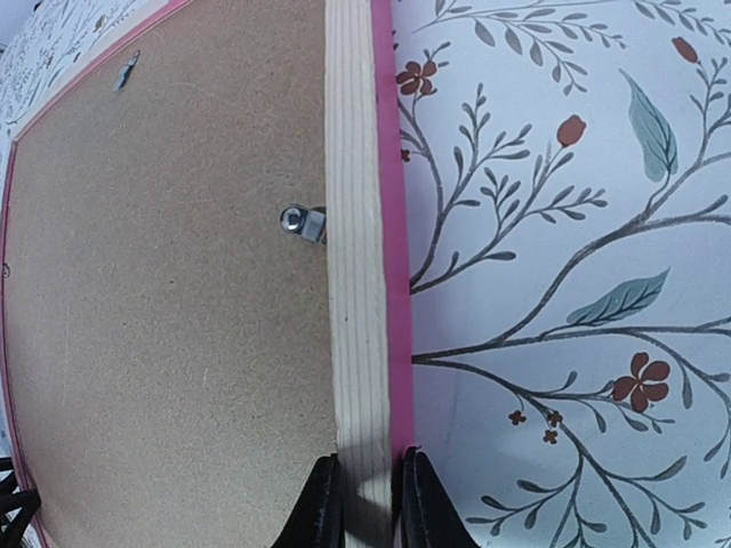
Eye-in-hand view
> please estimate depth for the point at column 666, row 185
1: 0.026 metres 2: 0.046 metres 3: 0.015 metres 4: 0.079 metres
4: 0.079 metres
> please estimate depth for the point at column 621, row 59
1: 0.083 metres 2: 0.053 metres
1: 0.083 metres
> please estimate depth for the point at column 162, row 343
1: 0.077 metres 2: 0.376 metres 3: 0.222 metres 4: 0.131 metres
4: 0.131 metres
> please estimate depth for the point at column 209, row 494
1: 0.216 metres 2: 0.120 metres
2: 0.120 metres
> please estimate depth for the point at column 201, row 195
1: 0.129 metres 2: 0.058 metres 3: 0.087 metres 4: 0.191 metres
1: 0.129 metres
